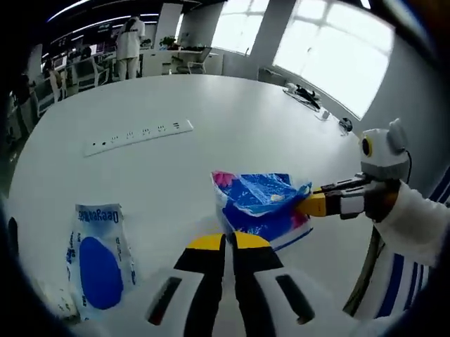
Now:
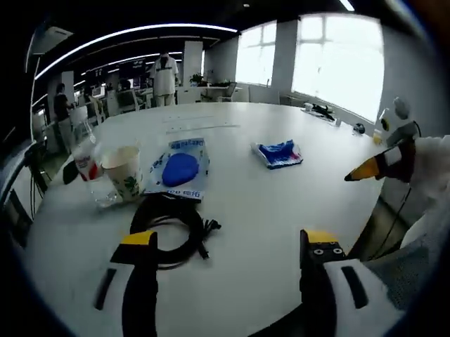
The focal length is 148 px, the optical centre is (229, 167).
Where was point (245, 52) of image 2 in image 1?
[227, 18]
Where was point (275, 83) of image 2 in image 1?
[255, 53]
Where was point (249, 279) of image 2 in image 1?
out of view
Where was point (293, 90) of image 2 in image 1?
[275, 63]
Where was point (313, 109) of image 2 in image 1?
[297, 91]
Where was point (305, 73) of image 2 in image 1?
[292, 49]
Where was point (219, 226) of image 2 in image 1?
out of view
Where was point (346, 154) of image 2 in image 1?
hidden
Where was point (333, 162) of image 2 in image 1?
hidden
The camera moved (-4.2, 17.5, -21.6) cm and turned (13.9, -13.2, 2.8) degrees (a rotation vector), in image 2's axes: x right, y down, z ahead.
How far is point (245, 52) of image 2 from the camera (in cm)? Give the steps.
Same point in image 1: (227, 18)
Lens distortion: too large to triangulate
Depth ~ 342.0 cm
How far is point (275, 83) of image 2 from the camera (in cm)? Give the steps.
Same point in image 1: (255, 53)
Lens distortion: too large to triangulate
Depth ~ 280.4 cm
